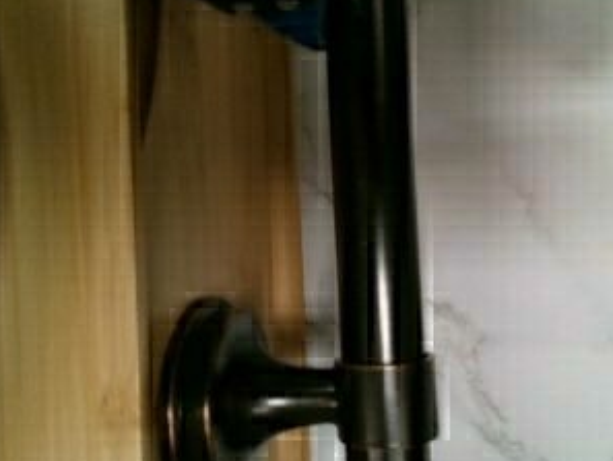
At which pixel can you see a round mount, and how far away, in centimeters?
(215, 385), 15.1 centimeters

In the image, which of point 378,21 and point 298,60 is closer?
point 378,21

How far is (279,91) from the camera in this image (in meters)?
0.233

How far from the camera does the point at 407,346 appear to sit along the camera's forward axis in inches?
5.98

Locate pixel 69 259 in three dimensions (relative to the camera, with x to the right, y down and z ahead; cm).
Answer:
(-4.4, 0.5, 12.5)

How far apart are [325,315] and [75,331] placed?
0.132 m

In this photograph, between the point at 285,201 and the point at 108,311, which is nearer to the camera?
the point at 108,311

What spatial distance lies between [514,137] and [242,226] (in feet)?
0.354

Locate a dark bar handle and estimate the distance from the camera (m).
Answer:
(372, 185), 0.153 m

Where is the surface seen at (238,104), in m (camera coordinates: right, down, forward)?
(-0.021, -0.038, 0.196)

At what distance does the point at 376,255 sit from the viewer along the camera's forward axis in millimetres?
152

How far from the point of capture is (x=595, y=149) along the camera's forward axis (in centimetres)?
22.3

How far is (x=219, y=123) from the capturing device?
18.3 cm

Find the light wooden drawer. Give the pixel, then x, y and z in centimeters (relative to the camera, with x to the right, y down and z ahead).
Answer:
[54, 234], at (-4.7, 0.1, 12.6)

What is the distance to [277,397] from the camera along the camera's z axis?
155 millimetres

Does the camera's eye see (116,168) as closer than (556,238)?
Yes

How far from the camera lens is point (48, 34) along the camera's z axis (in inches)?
4.96

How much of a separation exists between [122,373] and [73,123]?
0.048m

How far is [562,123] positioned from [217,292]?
0.139 m

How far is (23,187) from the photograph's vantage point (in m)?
0.127
